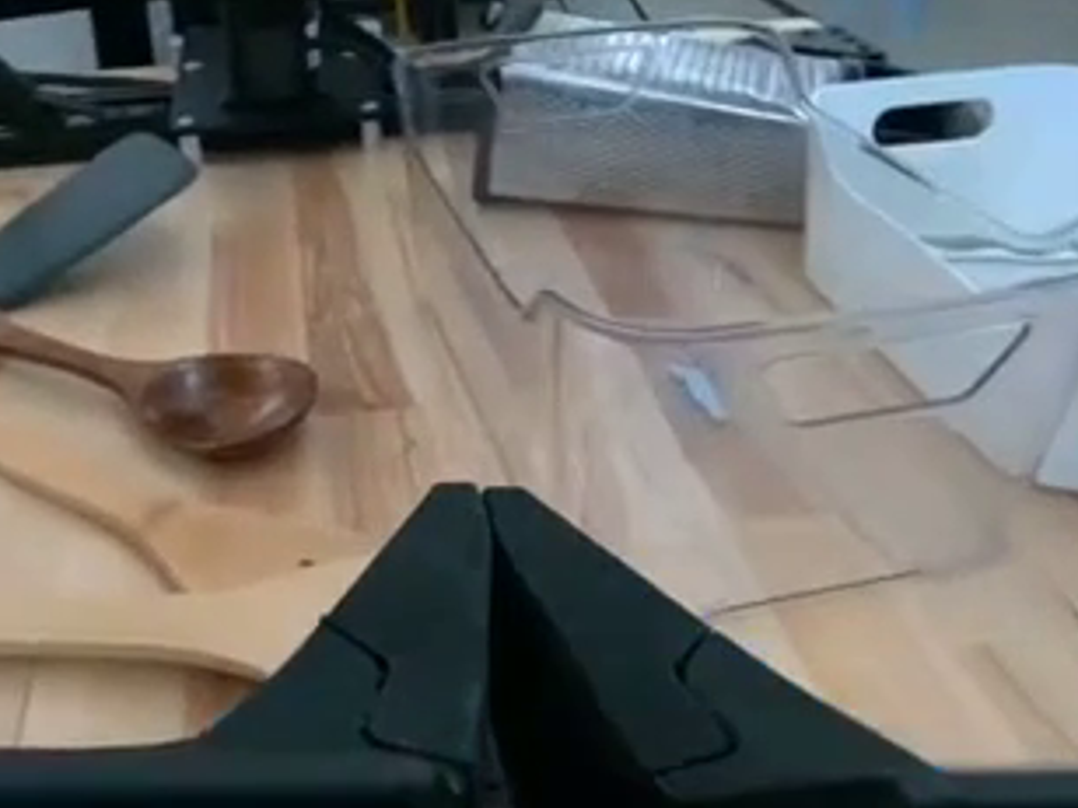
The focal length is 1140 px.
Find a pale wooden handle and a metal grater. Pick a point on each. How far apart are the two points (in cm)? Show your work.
Pale wooden handle: at (82, 484), depth ≈ 40.0 cm
Metal grater: at (649, 124), depth ≈ 55.3 cm
Gap across the image ≈ 28.2 cm
Depth gap = 55.3 - 40.0 = 15.3 cm
Total distance = sqrt(gap across the image^2 + depth gap^2) = sqrt(28.2^2 + 15.3^2) = 32.1 cm
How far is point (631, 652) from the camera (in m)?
0.071
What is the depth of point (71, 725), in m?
0.314
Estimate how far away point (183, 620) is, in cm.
33.0
